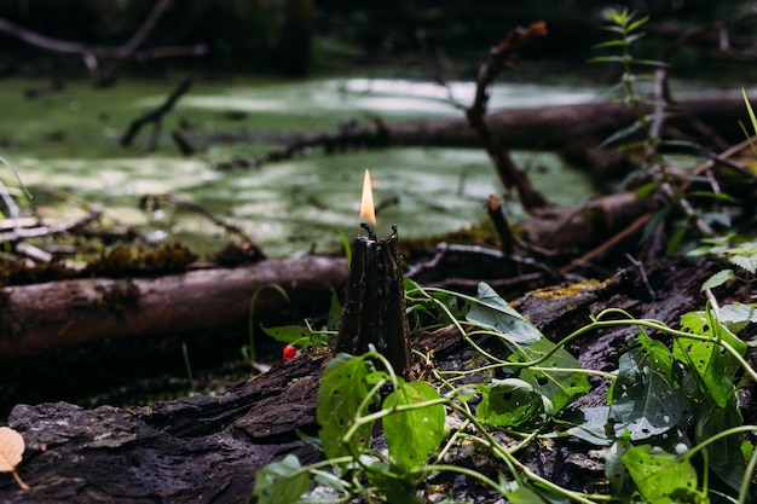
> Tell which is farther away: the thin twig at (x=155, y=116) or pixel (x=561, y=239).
The thin twig at (x=155, y=116)
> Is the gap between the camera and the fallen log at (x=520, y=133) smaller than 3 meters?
No
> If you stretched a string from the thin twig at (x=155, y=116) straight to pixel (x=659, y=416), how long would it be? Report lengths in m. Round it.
~2.8 meters
